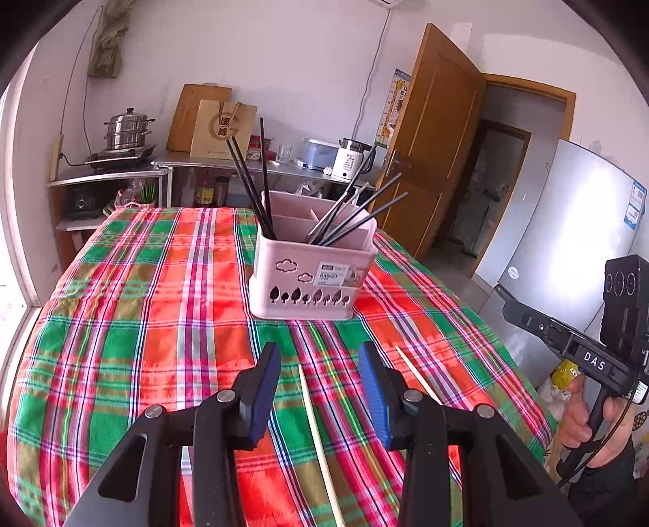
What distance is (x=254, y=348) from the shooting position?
26.9cm

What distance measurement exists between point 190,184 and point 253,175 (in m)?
0.40

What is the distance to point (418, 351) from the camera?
33.5 cm

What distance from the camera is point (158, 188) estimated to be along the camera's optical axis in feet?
3.10

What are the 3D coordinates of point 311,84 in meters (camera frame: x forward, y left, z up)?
(1.232, 0.066, 1.296)

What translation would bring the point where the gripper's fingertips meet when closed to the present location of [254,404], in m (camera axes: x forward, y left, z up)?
(-0.057, 0.022, -0.005)

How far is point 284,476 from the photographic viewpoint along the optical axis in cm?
16.2

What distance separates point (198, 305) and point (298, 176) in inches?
41.03

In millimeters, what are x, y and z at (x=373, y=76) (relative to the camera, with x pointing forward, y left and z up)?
(1291, -373, 1488)

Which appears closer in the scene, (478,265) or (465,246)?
(478,265)

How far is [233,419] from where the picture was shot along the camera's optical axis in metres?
0.07

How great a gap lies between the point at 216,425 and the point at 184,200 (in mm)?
1538

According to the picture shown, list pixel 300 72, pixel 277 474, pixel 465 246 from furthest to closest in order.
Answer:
pixel 465 246
pixel 300 72
pixel 277 474

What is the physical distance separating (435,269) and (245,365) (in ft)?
8.89

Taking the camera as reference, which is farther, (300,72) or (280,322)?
(300,72)

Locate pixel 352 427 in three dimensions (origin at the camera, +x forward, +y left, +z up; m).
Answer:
(0.218, -0.031, -0.144)

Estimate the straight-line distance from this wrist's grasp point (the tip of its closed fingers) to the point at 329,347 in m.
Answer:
0.18

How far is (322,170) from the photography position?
4.644 feet

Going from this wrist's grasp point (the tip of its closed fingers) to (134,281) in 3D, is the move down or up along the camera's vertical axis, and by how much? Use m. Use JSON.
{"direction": "up", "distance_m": 0.038}

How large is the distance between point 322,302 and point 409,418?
0.27 m

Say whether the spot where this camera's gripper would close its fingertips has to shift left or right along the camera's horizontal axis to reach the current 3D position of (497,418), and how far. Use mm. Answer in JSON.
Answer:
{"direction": "right", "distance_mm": 58}

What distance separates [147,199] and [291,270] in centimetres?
110.8

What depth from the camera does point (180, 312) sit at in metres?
0.27

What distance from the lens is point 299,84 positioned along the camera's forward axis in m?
1.21

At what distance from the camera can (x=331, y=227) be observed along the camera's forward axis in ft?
1.05

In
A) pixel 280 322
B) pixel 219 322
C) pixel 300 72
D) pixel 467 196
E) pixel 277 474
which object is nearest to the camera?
pixel 277 474

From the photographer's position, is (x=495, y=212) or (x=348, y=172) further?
(x=495, y=212)
